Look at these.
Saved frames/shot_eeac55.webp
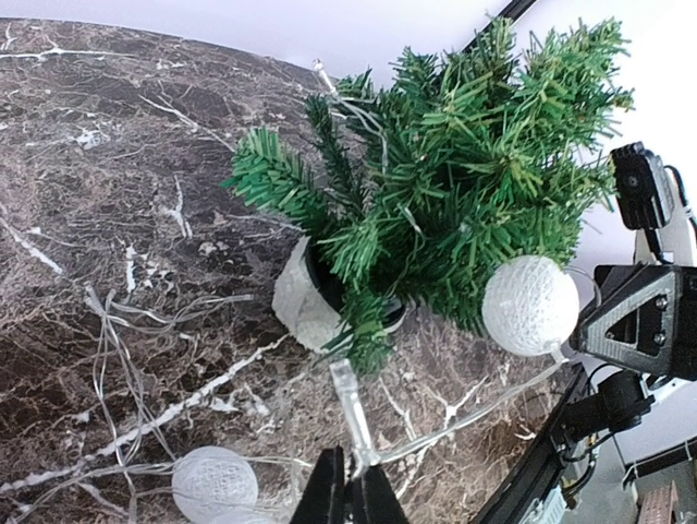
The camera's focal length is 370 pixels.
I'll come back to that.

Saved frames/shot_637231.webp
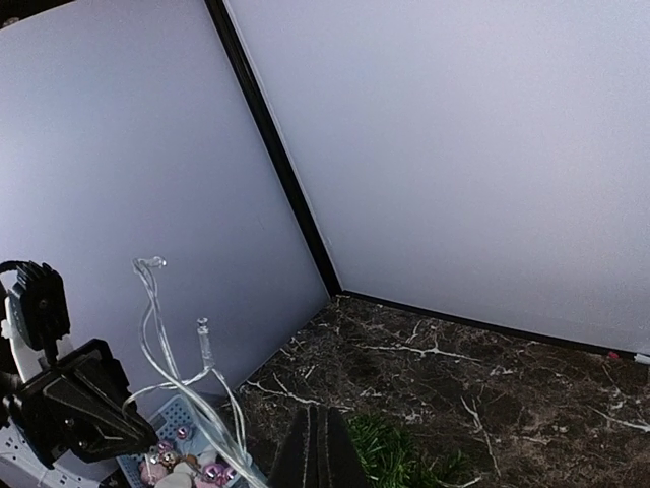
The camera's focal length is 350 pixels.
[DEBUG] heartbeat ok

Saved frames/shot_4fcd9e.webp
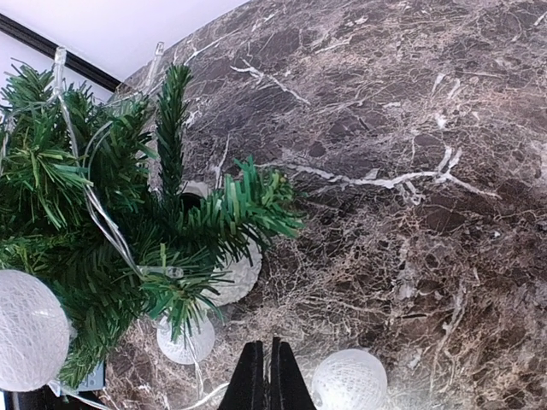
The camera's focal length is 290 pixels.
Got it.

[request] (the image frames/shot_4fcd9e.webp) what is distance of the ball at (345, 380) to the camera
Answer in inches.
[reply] 5.8
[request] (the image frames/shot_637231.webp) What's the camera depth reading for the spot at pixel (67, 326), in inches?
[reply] 7.6
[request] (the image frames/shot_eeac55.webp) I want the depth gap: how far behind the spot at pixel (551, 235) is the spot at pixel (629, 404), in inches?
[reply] 9.5
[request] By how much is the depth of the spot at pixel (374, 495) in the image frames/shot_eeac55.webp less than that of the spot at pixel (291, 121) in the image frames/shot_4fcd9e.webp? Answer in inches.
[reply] 8.8
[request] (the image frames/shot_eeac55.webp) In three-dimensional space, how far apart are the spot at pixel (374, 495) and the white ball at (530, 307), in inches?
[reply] 4.5
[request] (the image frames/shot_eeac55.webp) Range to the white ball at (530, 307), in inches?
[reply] 5.8
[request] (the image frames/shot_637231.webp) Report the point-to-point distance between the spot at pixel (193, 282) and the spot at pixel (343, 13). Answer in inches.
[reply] 24.4
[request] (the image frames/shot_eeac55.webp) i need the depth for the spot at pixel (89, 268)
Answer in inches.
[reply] 8.9
